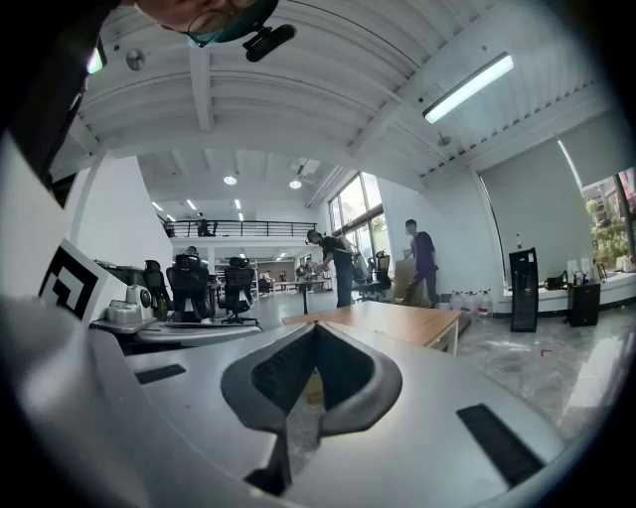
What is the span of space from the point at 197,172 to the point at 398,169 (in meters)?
7.782

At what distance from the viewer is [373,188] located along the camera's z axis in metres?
4.506

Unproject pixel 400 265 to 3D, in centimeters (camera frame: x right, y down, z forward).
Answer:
(189.5, 32.7, 320.8)

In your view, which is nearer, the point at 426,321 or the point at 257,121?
the point at 426,321

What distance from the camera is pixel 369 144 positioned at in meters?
1.663

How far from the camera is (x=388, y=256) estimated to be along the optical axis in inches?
114.48

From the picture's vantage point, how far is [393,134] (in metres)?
1.668

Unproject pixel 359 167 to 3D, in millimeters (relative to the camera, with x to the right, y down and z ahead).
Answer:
(614, -1283, 2071)

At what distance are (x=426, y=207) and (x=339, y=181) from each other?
387.2 centimetres

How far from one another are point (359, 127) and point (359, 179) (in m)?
3.752

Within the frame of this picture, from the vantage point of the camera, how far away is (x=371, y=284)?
2894 millimetres

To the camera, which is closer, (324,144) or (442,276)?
(324,144)

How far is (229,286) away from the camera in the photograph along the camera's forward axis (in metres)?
2.011

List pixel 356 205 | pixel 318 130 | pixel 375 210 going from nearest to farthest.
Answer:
pixel 318 130
pixel 375 210
pixel 356 205

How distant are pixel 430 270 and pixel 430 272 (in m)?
0.036

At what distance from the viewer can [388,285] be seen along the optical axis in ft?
9.093

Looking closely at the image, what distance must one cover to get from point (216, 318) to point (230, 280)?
130.7 centimetres

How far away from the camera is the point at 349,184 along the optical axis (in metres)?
5.700

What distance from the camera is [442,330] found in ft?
1.978

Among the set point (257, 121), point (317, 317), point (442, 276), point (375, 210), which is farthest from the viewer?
point (375, 210)

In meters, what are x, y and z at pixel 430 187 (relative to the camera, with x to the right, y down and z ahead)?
(2.327, -1.340, 2.560)

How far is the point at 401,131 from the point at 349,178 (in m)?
4.142

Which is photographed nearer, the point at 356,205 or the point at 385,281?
the point at 385,281
